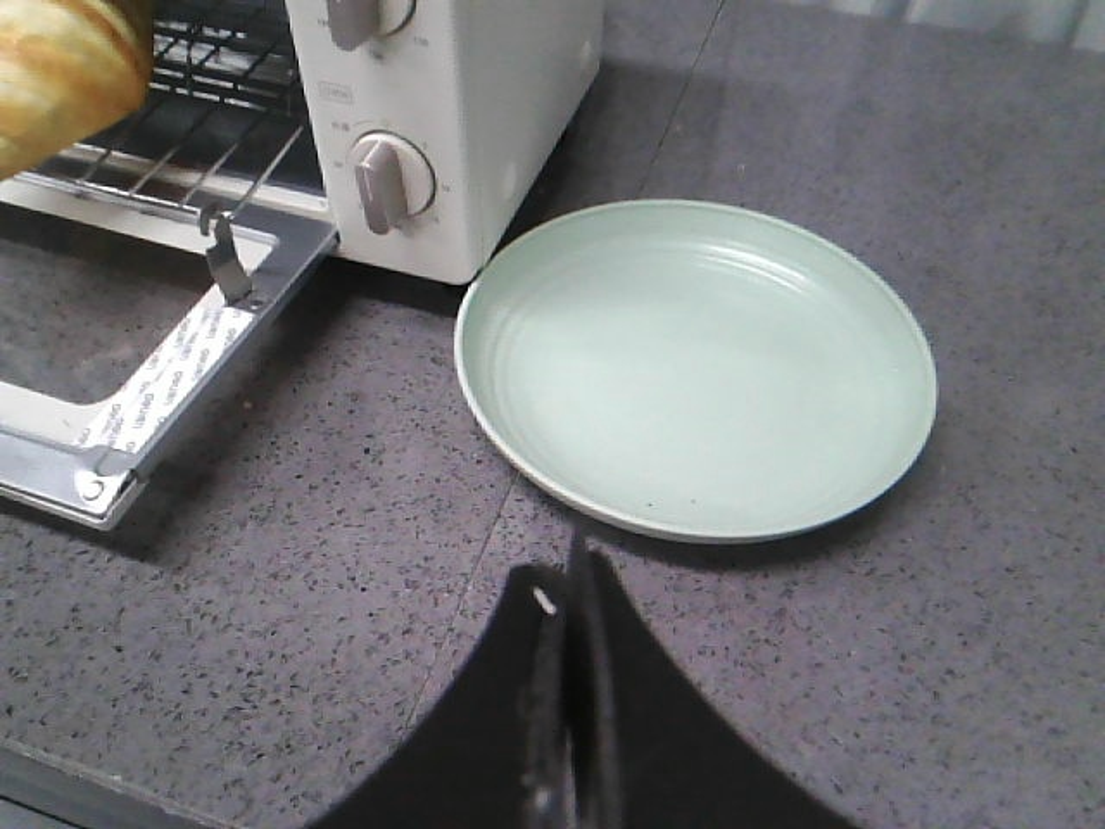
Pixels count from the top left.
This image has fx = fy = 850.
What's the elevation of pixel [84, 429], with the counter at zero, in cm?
3.4
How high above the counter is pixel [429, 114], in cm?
10.9
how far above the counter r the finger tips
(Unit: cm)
16.3
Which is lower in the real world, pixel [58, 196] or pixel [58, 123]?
pixel [58, 196]
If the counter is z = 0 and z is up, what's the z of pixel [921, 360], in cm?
2.6
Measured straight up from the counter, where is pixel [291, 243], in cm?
4.1
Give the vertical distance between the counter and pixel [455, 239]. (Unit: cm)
5.3
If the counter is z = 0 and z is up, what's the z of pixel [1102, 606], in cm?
0.0
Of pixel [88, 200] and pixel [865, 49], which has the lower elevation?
pixel [865, 49]
